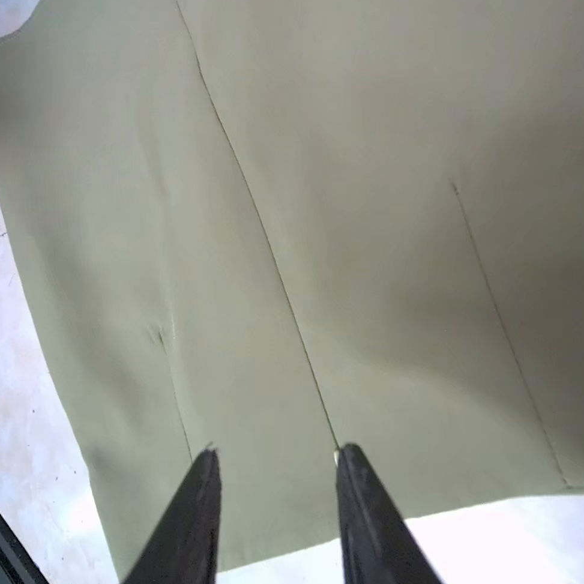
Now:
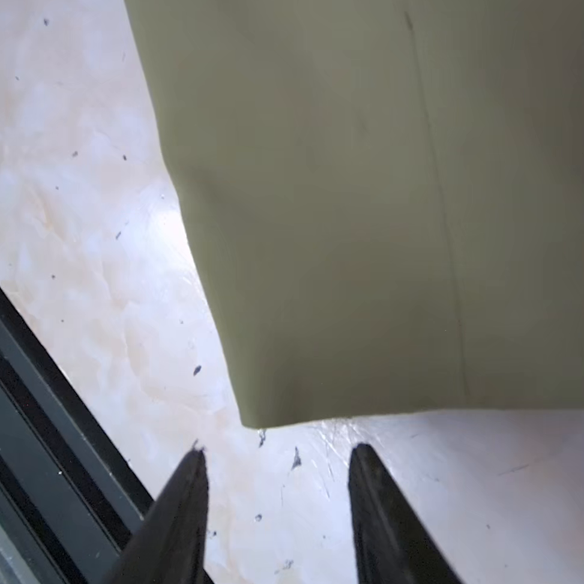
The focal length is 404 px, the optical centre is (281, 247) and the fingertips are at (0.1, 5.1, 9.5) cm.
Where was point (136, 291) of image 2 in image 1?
[96, 553]
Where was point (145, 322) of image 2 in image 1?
[104, 572]
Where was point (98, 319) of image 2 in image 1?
[85, 579]
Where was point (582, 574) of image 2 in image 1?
out of view
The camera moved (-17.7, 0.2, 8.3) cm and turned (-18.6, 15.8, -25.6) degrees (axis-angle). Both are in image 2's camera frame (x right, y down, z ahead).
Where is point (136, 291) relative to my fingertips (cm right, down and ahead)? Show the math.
Same point in image 1: (96, 553)
Lens distortion: small
Corrected for the turn = (96, 553) rotated by (18.6, -15.8, 25.6) degrees = (-118, 294)
Disparity in x = -118 - 136 = -254 px
Pixels from centre = -118 - 281 = -399 px
Depth = (focal length * move right - pixels from centre * move ahead) / disparity = (404 * (-17.7) - (-399) * 8.3) / (-254) = (-7150.8 - (-3311.7)) / (-254) = -3839.1 / (-254) = 15.1 cm
Right of the camera = (x - centre x) * depth / focal length = (136 - 281) * 15.1 / 404 = -5.4 cm
Down from the camera = (y - centre y) * depth / focal length = (291 - 247) * 15.1 / 404 = 1.6 cm
Offset = (right, down, depth) - fingertips = (-5.4, 1.6, 15.1) - (0.1, 5.1, 9.5) = (-5.5, -3.5, 5.6) cm
Between the fingers? no
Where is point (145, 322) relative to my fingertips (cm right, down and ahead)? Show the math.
Same point in image 1: (104, 572)
Lens distortion: small
Corrected for the turn = (104, 572) rotated by (18.6, -15.8, 25.6) degrees = (-113, 313)
Disparity in x = -113 - 145 = -258 px
Pixels from centre = -113 - 281 = -394 px
Depth = (focal length * move right - pixels from centre * move ahead) / disparity = (404 * (-17.7) - (-394) * 8.3) / (-258) = (-7150.8 - (-3270.2)) / (-258) = -3880.6 / (-258) = 15.0 cm
Right of the camera ~ -5.1 cm
Down from the camera ~ 2.6 cm
Offset = (right, down, depth) - fingertips = (-5.1, 2.6, 15.0) - (0.1, 5.1, 9.5) = (-5.2, -2.5, 5.5) cm
Between the fingers? no
